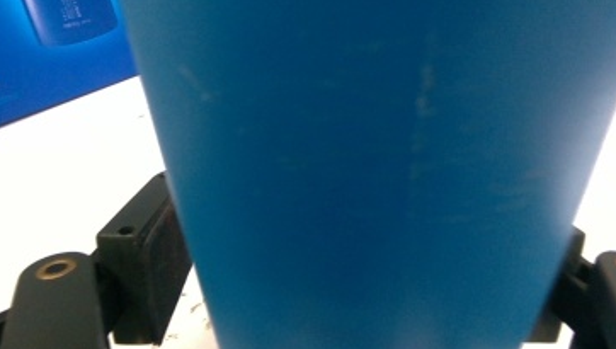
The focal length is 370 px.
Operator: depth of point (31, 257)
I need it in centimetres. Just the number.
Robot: 17.2
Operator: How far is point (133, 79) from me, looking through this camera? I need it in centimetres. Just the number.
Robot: 34.8
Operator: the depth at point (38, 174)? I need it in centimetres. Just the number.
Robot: 22.7
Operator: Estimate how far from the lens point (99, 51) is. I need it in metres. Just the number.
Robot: 0.316
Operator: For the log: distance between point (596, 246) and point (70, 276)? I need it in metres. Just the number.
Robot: 0.203
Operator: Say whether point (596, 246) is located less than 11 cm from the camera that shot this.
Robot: No
